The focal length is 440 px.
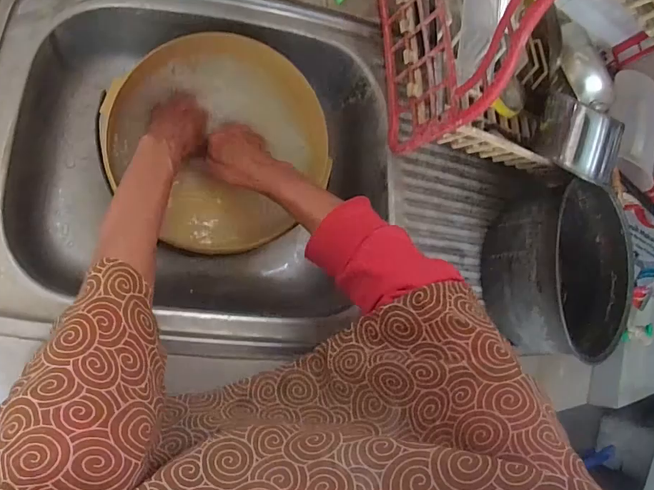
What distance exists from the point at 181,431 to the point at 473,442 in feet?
0.73

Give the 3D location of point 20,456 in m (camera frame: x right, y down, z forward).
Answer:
(-0.143, 0.109, 0.160)

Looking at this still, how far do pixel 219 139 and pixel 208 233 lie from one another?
4.25 inches

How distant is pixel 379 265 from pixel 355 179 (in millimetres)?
273

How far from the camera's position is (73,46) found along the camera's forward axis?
459mm

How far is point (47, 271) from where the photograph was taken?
442mm

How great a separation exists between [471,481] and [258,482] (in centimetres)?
12.4

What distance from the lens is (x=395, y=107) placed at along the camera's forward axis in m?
0.54

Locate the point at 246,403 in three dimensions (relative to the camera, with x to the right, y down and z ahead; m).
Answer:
(-0.067, 0.143, 0.375)

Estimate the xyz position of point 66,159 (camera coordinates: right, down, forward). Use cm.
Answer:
(-32.6, -11.3, 48.3)

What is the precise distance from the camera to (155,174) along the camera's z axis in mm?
379

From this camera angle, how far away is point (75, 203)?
0.49 m

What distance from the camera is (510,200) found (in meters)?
0.63

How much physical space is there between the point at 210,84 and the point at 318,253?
0.862ft

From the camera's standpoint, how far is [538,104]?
0.60 meters

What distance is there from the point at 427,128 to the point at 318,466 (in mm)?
359

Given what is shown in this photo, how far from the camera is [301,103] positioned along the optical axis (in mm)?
521

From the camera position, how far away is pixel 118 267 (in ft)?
0.93
